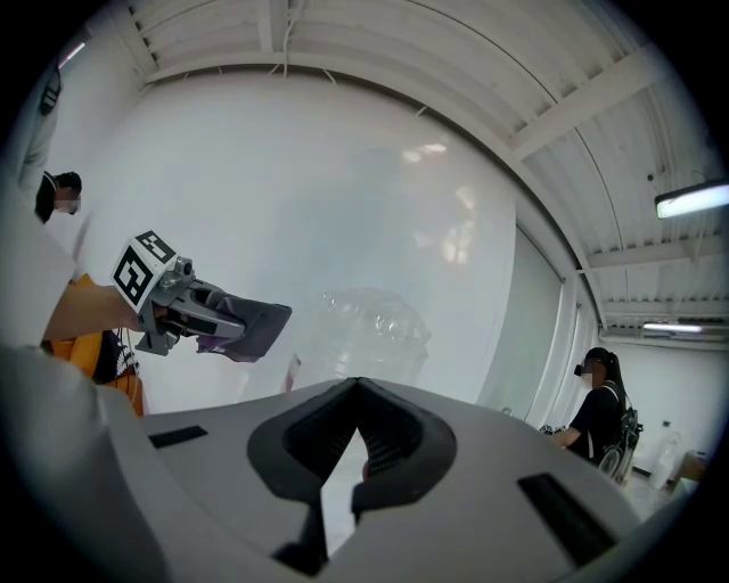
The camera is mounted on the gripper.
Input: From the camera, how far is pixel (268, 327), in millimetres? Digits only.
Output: 235
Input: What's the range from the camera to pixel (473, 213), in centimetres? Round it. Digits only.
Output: 86
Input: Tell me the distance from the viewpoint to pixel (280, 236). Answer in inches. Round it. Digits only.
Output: 25
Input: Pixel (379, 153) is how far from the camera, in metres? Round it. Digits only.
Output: 0.76
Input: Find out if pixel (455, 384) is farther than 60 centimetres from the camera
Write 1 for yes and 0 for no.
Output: 1
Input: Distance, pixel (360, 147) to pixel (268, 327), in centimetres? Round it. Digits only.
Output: 95
